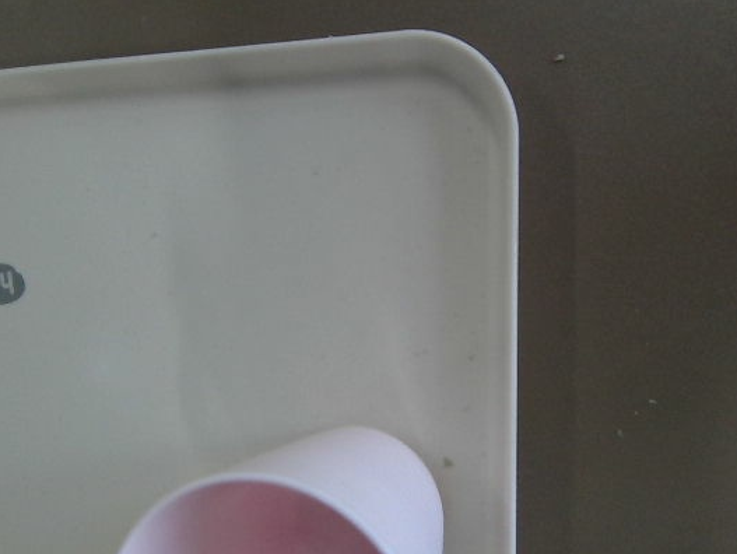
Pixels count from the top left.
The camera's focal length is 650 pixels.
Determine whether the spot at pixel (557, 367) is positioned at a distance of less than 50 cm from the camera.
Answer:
yes
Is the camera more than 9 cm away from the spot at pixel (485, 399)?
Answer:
yes
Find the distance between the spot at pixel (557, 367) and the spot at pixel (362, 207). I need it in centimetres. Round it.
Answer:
8 cm
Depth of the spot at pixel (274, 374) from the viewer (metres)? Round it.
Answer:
0.23 m
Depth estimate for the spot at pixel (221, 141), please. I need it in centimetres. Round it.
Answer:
23 cm
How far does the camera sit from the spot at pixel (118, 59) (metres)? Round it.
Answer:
0.24 m
